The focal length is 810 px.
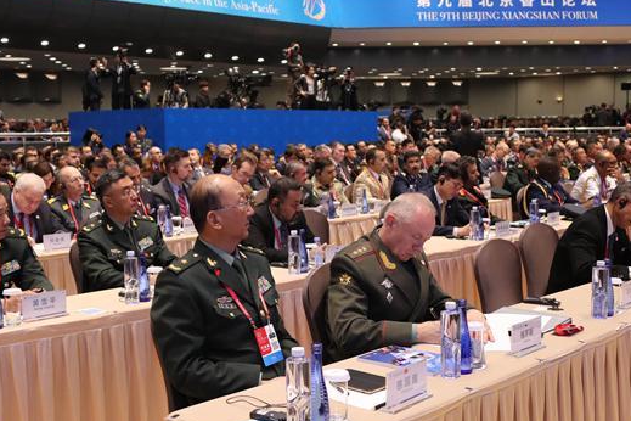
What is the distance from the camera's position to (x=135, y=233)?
4.70 meters

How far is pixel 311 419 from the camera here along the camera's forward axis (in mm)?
2100

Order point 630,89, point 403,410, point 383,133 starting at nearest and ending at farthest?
point 403,410, point 383,133, point 630,89

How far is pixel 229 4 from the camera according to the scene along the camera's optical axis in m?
20.1

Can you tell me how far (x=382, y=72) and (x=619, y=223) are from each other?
23609 mm

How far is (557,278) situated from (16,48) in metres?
16.1

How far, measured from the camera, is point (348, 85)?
59.0 feet

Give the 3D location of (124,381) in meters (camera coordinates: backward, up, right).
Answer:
(-3.67, -0.78, -0.87)

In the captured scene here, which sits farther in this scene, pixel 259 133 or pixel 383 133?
pixel 383 133

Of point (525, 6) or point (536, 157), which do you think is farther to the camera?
point (525, 6)

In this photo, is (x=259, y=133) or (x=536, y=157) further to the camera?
(x=259, y=133)

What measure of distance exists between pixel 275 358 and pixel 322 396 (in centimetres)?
73

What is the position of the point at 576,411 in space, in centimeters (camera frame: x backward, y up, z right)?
(-296, -73, 94)

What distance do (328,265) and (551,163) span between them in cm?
483

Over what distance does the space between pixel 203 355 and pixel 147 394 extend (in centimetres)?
123

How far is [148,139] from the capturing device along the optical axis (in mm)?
13298

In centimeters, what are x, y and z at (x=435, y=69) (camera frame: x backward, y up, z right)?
(-2805, 482, 412)

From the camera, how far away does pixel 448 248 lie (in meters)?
5.83

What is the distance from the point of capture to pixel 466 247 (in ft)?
19.4

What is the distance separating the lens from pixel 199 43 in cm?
2010

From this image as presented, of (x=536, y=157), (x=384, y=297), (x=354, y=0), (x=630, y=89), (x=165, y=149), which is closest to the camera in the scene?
(x=384, y=297)

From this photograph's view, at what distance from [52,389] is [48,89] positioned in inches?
942

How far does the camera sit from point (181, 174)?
7445 mm
